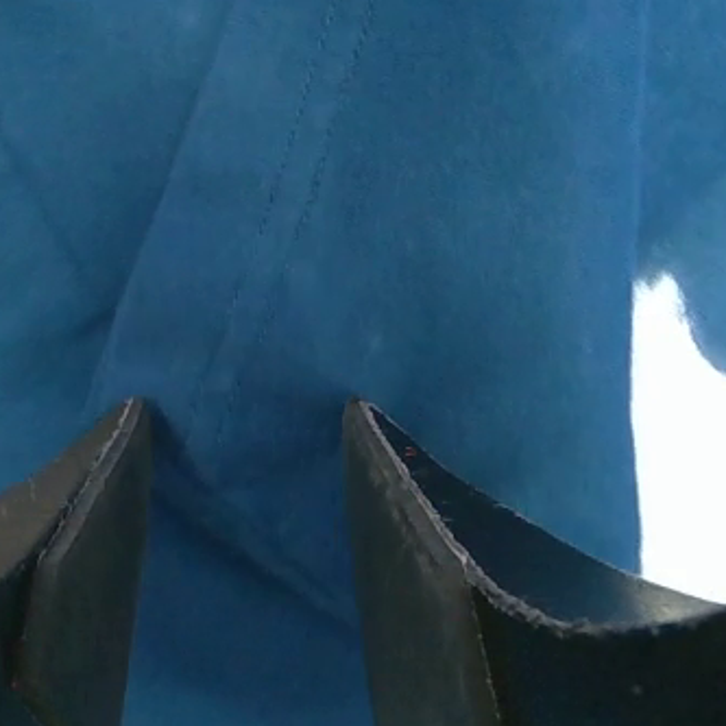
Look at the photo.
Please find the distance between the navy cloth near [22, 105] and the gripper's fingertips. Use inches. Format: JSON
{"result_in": 2.7}

